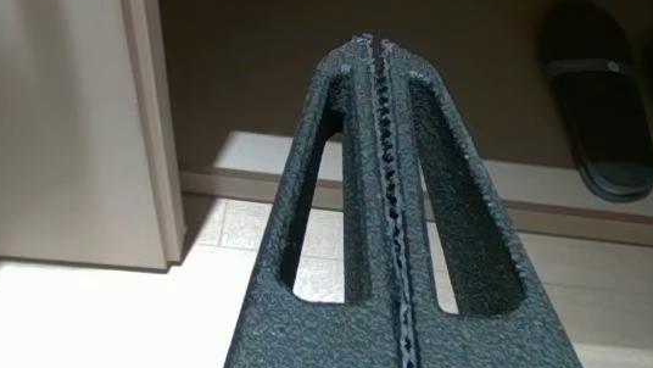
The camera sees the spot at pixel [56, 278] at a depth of 84 cm.
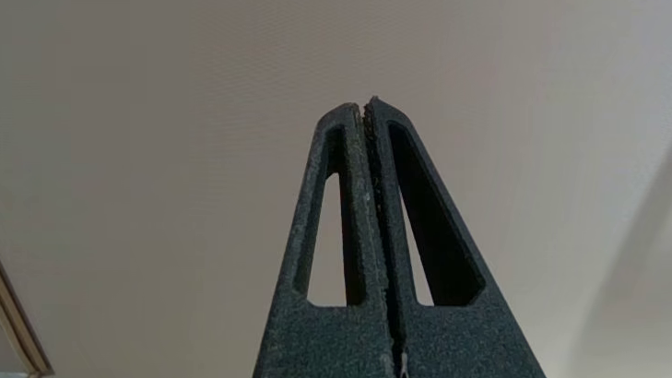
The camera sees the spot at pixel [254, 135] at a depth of 59 cm.
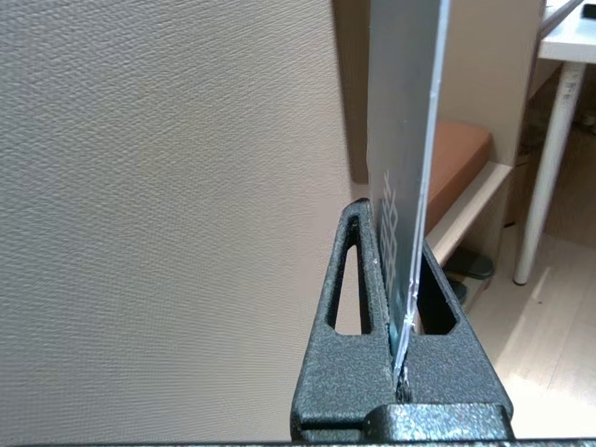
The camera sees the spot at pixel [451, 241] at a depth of 82 cm.
